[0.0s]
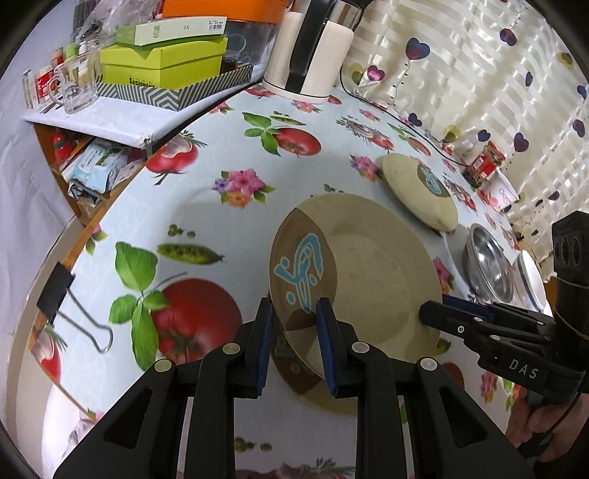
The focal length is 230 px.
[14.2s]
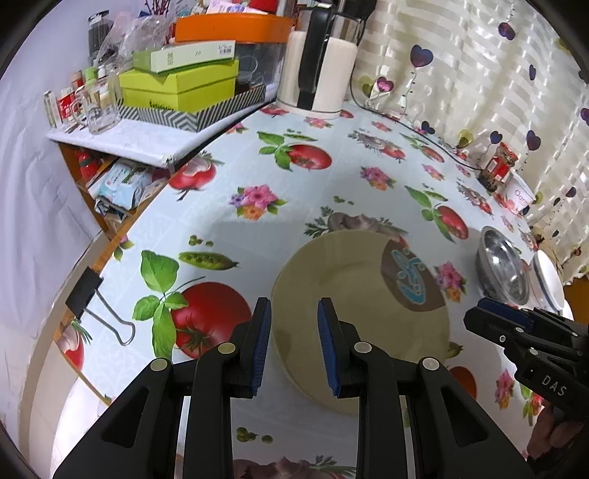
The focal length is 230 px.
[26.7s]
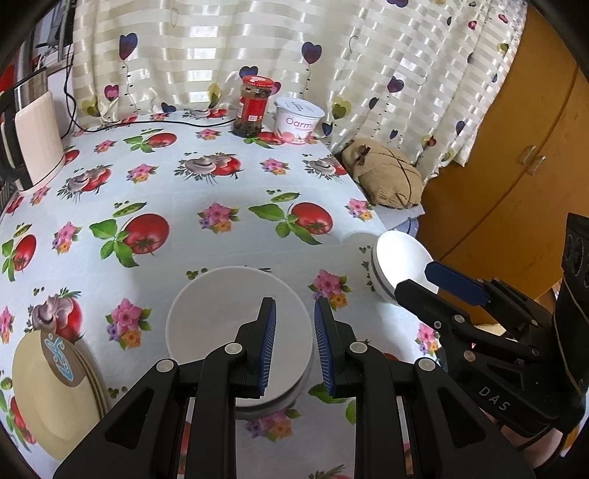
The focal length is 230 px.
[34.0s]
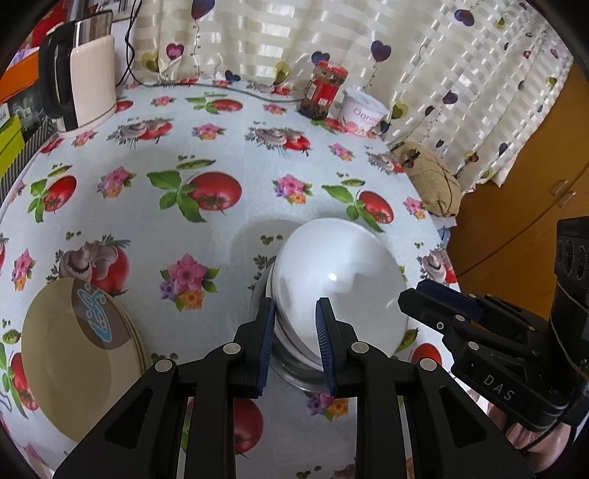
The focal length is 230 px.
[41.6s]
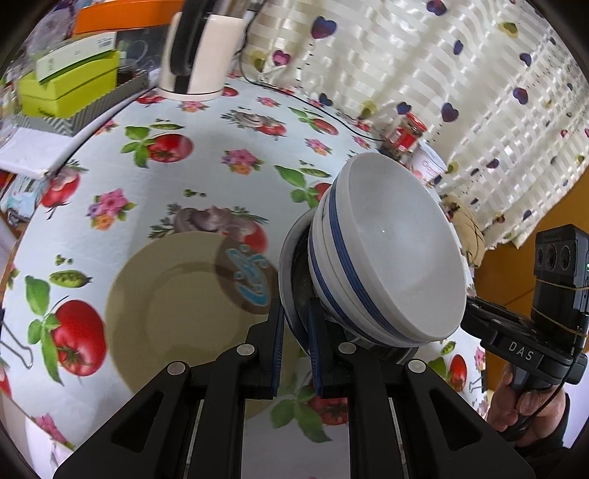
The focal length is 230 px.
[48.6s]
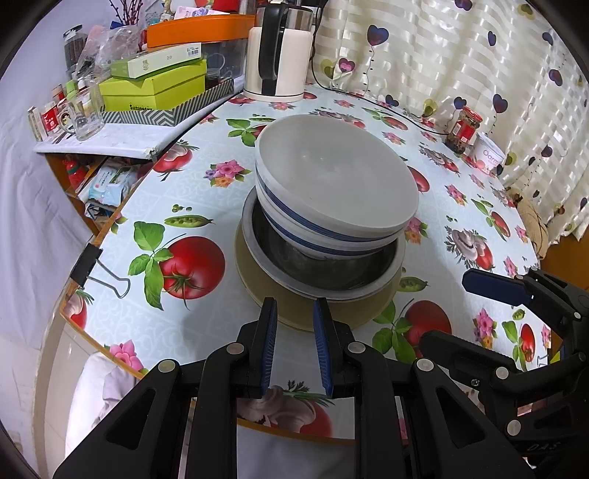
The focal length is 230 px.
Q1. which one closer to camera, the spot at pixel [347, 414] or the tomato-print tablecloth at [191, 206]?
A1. The spot at pixel [347, 414], it seems.

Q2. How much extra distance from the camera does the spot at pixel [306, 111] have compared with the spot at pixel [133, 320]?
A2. Around 24.7 cm, I think.

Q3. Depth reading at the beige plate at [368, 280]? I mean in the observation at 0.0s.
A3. The depth is 16.2 cm.

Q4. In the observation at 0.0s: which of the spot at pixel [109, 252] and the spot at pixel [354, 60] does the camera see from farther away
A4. The more distant is the spot at pixel [354, 60].

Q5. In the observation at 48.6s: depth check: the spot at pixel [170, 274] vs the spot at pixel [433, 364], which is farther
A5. The spot at pixel [170, 274] sits farther back.

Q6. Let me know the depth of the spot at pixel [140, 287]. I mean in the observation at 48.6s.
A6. 17.8 cm.

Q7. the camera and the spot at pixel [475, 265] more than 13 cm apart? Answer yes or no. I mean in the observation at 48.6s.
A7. Yes.

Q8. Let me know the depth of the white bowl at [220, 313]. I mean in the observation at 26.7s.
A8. 16.8 cm from the camera.

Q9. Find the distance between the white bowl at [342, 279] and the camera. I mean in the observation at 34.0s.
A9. Maybe 17.9 cm.

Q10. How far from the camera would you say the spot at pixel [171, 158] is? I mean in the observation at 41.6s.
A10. 24.3 cm or so.

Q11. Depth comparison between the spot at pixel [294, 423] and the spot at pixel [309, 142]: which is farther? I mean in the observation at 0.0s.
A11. The spot at pixel [309, 142], it's more distant.

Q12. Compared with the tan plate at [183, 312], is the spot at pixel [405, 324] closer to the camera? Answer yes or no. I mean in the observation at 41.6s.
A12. Yes.

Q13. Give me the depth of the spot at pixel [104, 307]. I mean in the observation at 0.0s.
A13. 12.3 cm.

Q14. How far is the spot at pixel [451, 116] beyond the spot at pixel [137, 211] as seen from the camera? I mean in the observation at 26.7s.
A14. Roughly 31.8 cm.

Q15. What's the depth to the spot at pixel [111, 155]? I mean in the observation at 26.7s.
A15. Roughly 31.1 cm.

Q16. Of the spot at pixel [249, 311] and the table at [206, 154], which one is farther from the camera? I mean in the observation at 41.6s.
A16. The table at [206, 154] is further.

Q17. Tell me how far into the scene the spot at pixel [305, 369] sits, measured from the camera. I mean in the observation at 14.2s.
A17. 12.2 cm, roughly.

